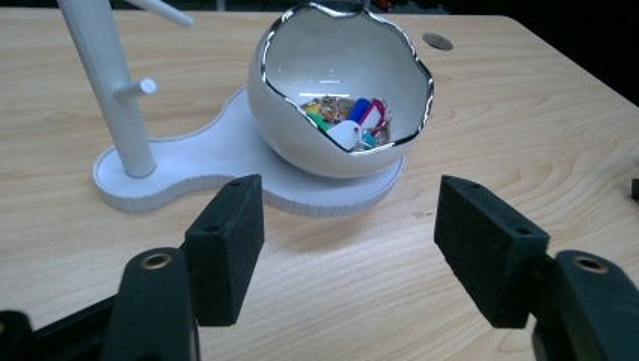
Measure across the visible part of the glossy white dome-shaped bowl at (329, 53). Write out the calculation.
Actual size ≈ 13.0 cm
Edge pixels: (249, 81), (432, 103)
Apparent size = √((432 − 249)² + (103 − 81)²) = 184 px
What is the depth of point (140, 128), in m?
0.206
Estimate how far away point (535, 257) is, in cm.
6.9
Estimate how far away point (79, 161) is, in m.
0.243
